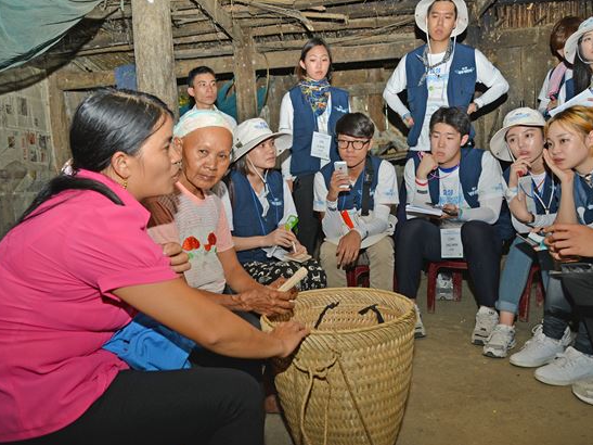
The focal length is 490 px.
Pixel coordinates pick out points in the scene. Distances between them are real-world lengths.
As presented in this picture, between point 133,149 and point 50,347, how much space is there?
615 mm

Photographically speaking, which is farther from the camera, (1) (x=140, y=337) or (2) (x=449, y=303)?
(2) (x=449, y=303)

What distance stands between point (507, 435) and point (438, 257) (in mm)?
1659

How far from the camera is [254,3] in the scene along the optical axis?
5.11 m

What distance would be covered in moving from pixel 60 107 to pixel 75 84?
42cm

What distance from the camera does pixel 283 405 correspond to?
207cm

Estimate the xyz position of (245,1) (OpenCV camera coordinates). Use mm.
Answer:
(-524, -2271, 5091)

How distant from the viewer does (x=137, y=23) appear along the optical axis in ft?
10.3

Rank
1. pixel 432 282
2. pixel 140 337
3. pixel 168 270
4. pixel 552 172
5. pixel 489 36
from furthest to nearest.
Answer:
pixel 489 36 > pixel 432 282 > pixel 552 172 > pixel 140 337 > pixel 168 270

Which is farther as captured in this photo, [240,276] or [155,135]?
[240,276]

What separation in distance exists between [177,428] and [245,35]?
5.65 metres

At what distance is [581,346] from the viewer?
280 cm

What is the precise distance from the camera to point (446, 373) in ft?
9.82

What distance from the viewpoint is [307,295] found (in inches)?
93.5

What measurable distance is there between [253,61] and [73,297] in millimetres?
5477

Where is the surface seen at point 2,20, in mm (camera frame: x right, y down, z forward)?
(-2239, -1541, 3787)

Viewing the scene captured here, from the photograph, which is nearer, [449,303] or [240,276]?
[240,276]

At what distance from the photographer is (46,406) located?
1335mm

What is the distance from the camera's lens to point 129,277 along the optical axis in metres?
1.30

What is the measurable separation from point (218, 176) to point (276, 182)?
3.99 ft

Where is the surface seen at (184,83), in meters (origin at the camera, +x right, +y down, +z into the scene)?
(-1.73, -2.16, 7.67)

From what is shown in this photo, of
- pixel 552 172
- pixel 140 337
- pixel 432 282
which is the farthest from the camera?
pixel 432 282

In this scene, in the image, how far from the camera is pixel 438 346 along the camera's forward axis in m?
3.41
